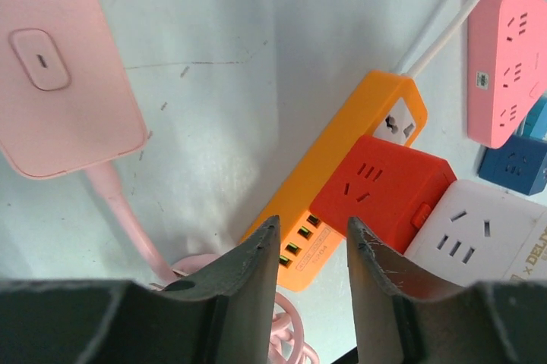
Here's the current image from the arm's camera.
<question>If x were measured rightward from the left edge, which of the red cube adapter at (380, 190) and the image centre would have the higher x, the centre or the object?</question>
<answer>the object</answer>
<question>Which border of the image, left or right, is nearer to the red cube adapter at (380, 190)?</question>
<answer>right</answer>
